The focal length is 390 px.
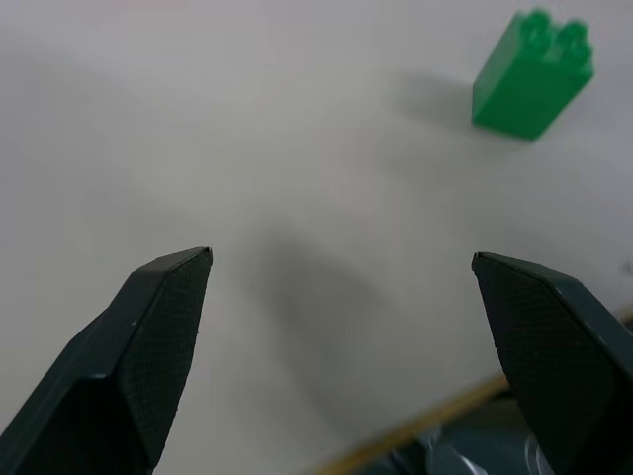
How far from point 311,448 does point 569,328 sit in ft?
0.241

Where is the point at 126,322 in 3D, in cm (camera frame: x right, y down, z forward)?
(-3.1, 1.3, 6.3)

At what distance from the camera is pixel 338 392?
11.5cm

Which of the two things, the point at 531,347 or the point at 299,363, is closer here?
the point at 531,347

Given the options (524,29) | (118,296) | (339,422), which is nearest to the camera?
(118,296)

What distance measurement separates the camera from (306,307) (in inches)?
4.97

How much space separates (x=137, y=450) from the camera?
0.063 m

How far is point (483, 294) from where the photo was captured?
3.76 inches

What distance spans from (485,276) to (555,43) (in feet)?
0.378

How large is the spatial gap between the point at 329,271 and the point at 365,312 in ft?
0.059

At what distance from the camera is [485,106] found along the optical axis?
0.557 feet

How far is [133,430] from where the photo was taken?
0.061 metres

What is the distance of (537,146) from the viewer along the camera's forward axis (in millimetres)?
174

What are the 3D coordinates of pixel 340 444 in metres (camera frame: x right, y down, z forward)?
(0.007, 0.058, 0.110)

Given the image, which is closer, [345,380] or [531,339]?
[531,339]

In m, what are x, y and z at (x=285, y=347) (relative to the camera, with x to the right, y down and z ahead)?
(-0.009, 0.033, 0.118)

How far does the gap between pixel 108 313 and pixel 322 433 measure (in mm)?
71

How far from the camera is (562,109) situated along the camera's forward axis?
0.528 feet

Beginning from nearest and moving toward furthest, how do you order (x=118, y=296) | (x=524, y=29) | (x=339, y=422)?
(x=118, y=296), (x=339, y=422), (x=524, y=29)

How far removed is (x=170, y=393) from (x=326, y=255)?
75mm

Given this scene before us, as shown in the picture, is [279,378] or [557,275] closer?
[557,275]

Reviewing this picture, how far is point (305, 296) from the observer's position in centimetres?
12.8
